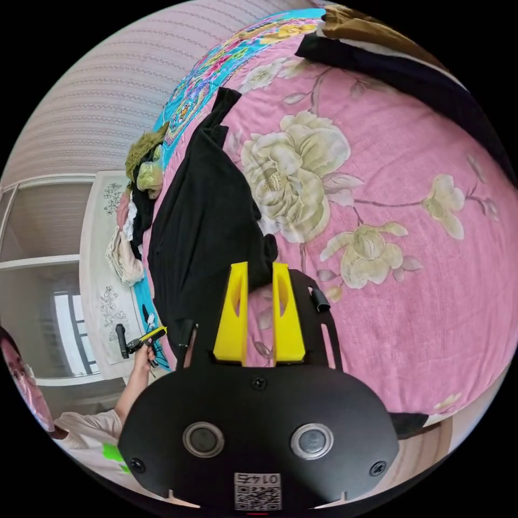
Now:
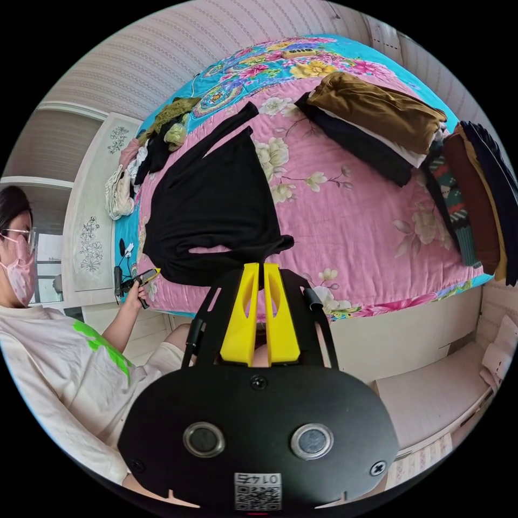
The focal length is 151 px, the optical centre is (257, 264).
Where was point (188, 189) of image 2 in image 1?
[177, 256]
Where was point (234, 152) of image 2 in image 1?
[222, 171]
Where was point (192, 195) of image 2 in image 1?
[183, 266]
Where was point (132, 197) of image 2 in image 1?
[140, 259]
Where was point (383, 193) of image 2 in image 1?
out of view
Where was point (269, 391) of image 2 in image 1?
on the gripper
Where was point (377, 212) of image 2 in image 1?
out of view
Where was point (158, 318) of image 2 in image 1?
hidden
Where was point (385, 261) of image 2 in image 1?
out of view
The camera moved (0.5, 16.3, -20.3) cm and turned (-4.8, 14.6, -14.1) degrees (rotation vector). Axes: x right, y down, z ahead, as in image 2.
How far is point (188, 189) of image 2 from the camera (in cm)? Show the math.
In image 1: (177, 256)
Lens distortion: too large to triangulate
Depth by eye ≈ 44.7 cm
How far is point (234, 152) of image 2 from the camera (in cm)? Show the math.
In image 1: (222, 171)
Lens distortion: too large to triangulate
Depth by eye ≈ 37.5 cm
